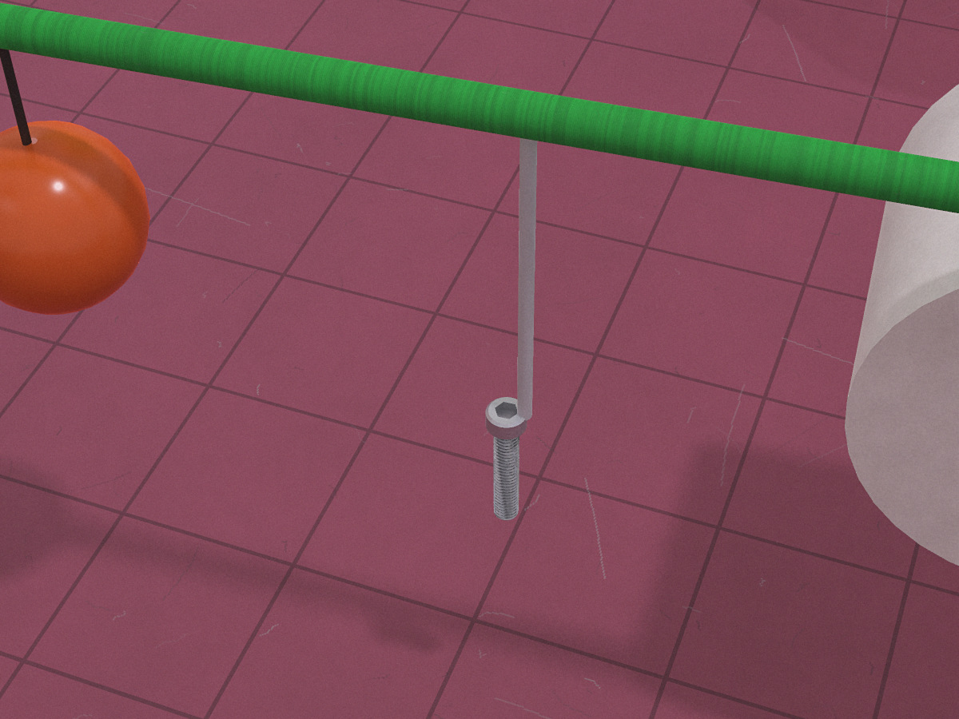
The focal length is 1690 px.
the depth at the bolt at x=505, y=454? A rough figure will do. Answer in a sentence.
The photo places the bolt at x=505, y=454 at a depth of 380mm.

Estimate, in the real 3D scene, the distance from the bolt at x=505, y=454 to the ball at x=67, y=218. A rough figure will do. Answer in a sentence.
The Euclidean distance from the bolt at x=505, y=454 to the ball at x=67, y=218 measures 109mm.

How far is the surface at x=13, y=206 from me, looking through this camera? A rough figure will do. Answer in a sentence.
Relative to the camera, the surface at x=13, y=206 sits at a depth of 352mm.

